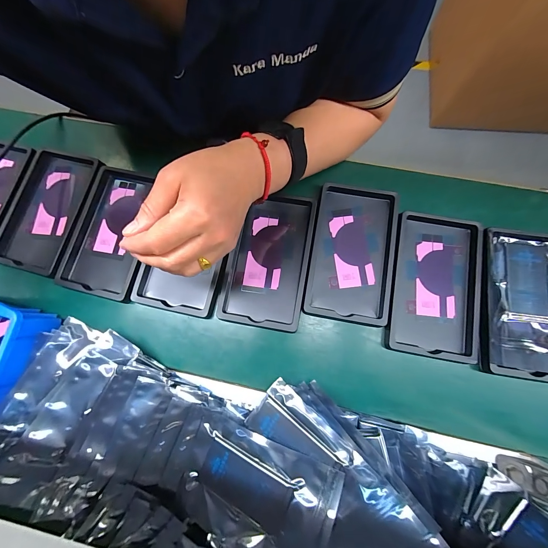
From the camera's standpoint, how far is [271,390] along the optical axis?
0.913ft

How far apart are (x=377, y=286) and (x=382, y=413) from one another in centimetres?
13.5

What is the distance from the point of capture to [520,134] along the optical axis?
101.2 cm

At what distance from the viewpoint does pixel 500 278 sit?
0.299 meters

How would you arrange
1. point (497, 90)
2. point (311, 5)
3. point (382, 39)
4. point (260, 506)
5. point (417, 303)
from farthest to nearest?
1. point (497, 90)
2. point (417, 303)
3. point (260, 506)
4. point (382, 39)
5. point (311, 5)

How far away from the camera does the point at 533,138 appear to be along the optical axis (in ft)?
3.187

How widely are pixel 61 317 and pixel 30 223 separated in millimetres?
140

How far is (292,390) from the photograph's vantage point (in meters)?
0.274

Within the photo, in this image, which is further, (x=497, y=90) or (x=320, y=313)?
(x=497, y=90)

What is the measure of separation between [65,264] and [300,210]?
0.291 metres

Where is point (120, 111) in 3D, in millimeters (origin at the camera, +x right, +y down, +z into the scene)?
(-147, -155, 257)

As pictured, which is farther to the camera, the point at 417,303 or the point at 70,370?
the point at 417,303

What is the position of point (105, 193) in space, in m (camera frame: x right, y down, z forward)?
(-0.218, -0.105, 0.349)

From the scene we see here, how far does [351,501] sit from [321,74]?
381mm

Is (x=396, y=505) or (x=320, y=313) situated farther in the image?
(x=320, y=313)

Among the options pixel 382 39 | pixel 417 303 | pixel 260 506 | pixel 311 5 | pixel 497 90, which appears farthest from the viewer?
pixel 497 90

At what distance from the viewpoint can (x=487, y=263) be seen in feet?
0.961

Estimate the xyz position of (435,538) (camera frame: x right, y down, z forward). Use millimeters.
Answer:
(126, 206, 210)

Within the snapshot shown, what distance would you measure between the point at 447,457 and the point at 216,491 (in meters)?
0.226

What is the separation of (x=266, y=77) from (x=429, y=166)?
126.1 centimetres

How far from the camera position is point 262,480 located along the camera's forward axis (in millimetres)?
251

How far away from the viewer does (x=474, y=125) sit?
0.988m

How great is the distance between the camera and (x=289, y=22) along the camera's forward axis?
198 millimetres
